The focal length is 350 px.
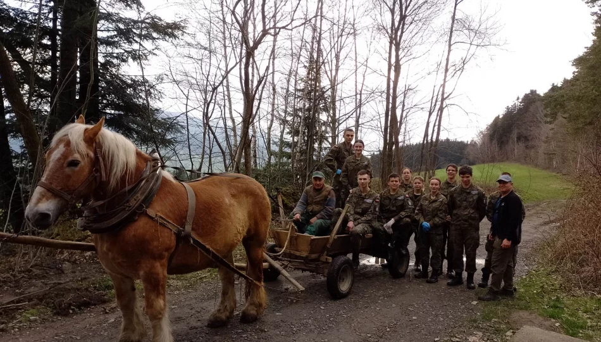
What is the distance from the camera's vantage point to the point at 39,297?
4.21m

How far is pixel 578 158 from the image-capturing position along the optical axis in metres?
8.34

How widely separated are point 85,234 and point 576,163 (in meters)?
11.5

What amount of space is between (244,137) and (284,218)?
2475 millimetres

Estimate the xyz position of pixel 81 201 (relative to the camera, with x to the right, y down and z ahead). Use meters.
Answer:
(-1.60, 0.22, 2.53)

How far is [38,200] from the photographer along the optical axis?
2109mm

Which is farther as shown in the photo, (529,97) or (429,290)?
(529,97)

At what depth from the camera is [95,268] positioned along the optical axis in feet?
17.8

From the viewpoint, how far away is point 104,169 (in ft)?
8.10

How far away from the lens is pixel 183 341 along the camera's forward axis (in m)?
3.51

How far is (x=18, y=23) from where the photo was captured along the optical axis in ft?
24.1

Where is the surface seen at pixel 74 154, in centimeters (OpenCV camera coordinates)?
(-149, -11, 229)

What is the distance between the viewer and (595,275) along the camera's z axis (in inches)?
209

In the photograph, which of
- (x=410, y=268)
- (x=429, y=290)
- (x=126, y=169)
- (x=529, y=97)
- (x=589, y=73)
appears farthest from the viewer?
(x=529, y=97)

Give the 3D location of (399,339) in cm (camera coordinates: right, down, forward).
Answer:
(107, 182, 375)

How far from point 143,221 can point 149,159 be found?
588mm

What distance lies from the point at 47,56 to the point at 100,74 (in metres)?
1.25

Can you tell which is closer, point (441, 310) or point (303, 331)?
point (303, 331)

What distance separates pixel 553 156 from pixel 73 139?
34238mm

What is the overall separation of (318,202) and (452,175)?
2581 mm

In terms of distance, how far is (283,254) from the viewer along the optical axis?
16.5 feet

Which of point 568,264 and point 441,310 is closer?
point 441,310

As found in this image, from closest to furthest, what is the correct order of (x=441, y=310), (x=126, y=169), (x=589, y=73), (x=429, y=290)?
(x=126, y=169), (x=441, y=310), (x=429, y=290), (x=589, y=73)
